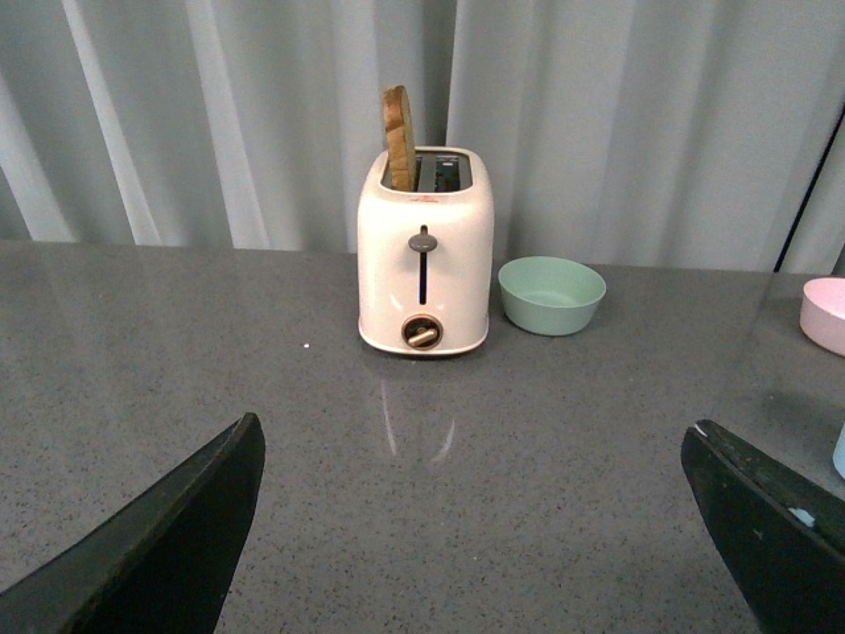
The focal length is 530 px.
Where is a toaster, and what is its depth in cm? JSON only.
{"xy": [427, 237], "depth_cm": 44.3}
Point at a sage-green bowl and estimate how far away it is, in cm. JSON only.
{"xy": [564, 291], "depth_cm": 64.3}
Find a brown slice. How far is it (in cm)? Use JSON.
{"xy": [394, 102], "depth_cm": 48.7}
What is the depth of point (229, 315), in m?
0.615
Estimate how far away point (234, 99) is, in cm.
62.4
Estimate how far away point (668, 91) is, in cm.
62.8
